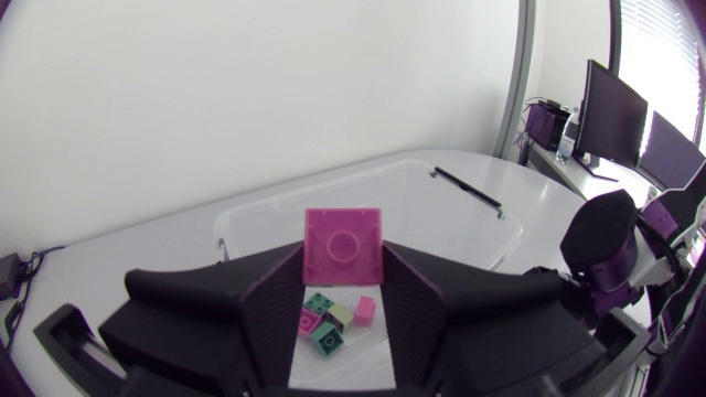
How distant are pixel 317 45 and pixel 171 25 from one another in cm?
32.4

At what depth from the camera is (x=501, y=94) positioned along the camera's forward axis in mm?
1130

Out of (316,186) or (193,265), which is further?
(193,265)

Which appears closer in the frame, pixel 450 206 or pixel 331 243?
pixel 331 243

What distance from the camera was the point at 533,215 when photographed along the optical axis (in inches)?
20.42

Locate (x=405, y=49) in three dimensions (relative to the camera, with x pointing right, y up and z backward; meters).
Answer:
(0.184, 0.384, -0.647)

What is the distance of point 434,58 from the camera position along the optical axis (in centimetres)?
73.0

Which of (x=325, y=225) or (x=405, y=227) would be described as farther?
(x=405, y=227)

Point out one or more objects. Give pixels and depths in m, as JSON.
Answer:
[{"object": "red brick", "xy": [343, 245], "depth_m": 0.098}]

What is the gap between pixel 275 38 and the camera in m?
0.45

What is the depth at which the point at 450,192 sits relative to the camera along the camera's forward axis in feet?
1.00

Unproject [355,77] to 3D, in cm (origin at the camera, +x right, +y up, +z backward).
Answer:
(3.4, 26.4, -60.9)

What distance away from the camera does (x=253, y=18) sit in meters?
0.40

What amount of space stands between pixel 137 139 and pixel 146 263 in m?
0.24

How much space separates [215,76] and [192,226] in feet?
1.02

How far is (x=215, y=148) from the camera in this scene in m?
0.49

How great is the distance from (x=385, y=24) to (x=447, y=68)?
34.3 centimetres

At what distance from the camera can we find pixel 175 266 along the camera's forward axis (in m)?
0.35
